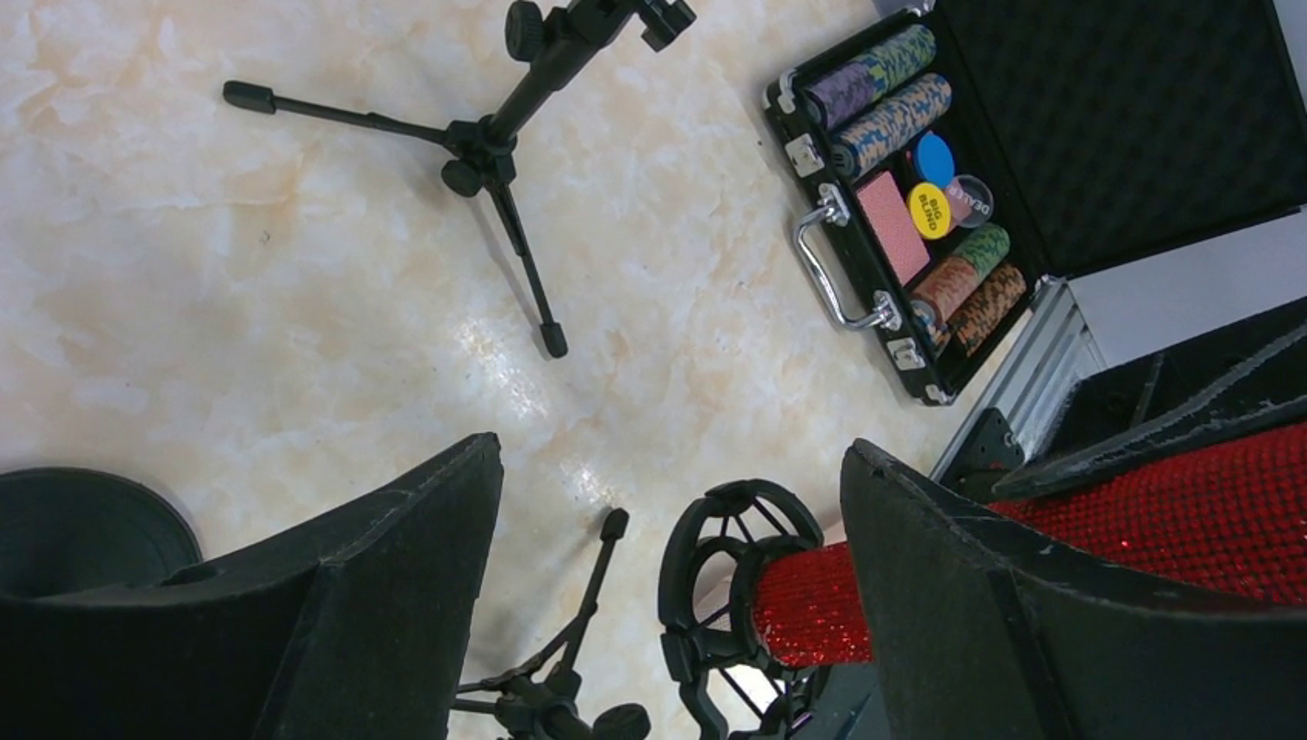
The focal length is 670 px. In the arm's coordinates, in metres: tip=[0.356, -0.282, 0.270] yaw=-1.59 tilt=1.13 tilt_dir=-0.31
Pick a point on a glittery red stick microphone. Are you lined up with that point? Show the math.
Glittery red stick microphone: at (1195, 520)
Going straight down, the gripper lands at: (426, 476)
Offset right in the image ~ 0.080 m
Offset up in the image ~ -0.013 m
Image right, in the arm's axes = (cos(yaw), sin(yaw)) = (cos(-1.59), sin(-1.59)) = (-0.019, -1.000)
Image up, in the arm's axes = (-sin(yaw), cos(yaw)) = (1.000, -0.019)
Move = offset right * image right + offset up * image up = 0.080 * (-0.019, -1.000) + (-0.013) * (1.000, -0.019) = (-0.015, -0.080) m
New position = tip + move = (0.356, -0.282) + (-0.015, -0.080) = (0.341, -0.362) m
Length of the move = sqrt((-0.015)**2 + (-0.080)**2) = 0.081 m
Lined up (within 0.02 m)? 0.081 >= 0.02, so no
